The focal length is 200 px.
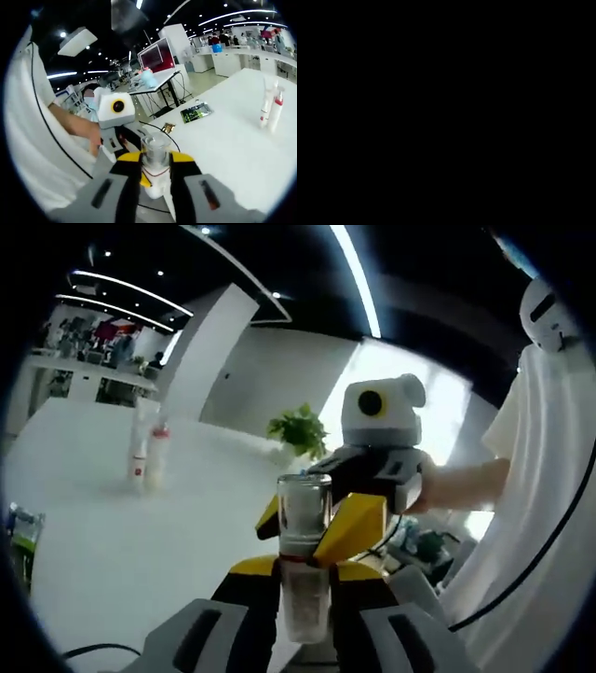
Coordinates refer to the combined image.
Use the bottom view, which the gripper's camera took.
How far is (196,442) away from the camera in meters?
0.750

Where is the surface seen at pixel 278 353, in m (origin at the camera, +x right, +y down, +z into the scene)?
(-0.467, -1.875, 2.804)

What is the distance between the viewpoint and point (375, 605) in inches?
2.37

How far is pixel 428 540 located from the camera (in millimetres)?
1354

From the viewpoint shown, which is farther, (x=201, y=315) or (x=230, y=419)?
(x=230, y=419)

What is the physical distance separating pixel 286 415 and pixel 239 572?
1.129 metres

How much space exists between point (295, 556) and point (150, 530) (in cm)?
30.4

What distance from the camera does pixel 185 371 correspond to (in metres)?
1.950

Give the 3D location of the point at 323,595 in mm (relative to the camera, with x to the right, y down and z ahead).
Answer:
(9, 68, 91)

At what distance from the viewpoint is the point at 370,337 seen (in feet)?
7.688

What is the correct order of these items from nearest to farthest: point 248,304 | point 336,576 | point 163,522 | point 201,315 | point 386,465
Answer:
point 336,576 → point 386,465 → point 163,522 → point 201,315 → point 248,304

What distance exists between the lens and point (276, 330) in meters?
2.831

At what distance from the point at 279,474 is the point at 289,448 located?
0.780 ft

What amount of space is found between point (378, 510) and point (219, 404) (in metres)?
3.600

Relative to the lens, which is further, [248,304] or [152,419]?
[248,304]

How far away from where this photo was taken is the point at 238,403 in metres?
2.995

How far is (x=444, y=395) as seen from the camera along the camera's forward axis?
2028 mm
